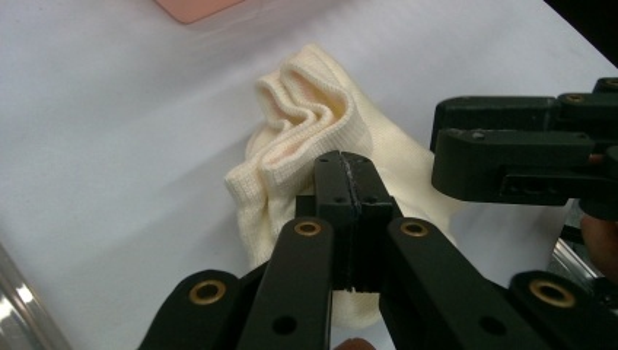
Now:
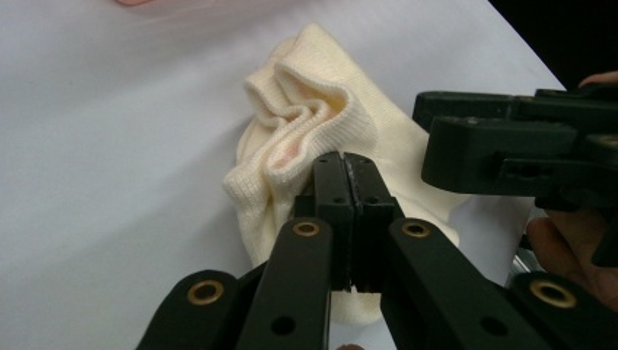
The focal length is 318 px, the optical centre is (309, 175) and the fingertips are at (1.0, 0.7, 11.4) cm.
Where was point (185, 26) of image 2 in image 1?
[230, 38]
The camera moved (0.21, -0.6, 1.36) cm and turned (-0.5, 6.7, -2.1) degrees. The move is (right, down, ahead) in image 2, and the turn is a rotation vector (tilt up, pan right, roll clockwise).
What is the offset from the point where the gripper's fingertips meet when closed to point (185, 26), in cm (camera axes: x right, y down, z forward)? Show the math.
In image 1: (230, 38)
Lens distortion: small
With the camera's turn undone = (230, 38) rotated by (0.5, -6.7, 2.1) degrees = (194, 26)
Disparity in x = 194 - 185 = 9 px, too small to triangulate
Depth by eye ≈ 13.0 cm
Right of the camera = (x - centre x) * depth / focal length = (185 - 309) * 13.0 / 318 = -5.1 cm
Down from the camera = (y - centre y) * depth / focal length = (26 - 175) * 13.0 / 318 = -6.1 cm
From the fingertips = (right, down, depth) - fingertips = (-5.1, -6.1, 13.0) - (1.0, 0.7, 11.4) = (-6.1, -6.8, 1.6) cm
Would the fingertips close on that exact spot? no
